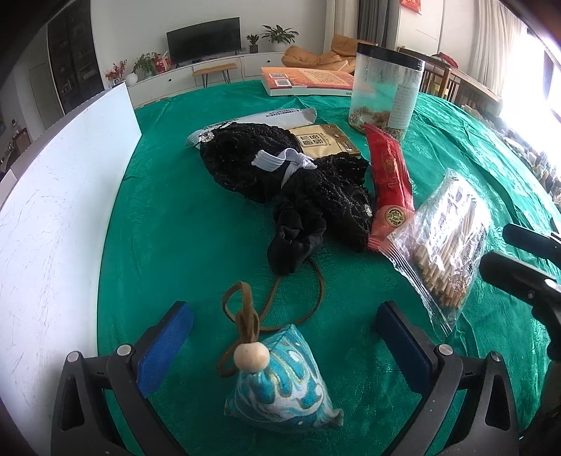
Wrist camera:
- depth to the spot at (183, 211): 15.3 cm.
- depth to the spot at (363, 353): 9.6 cm.
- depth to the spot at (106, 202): 14.9 cm.
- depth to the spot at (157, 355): 6.8 cm.
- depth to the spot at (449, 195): 12.7 cm.
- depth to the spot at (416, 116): 29.3 cm.
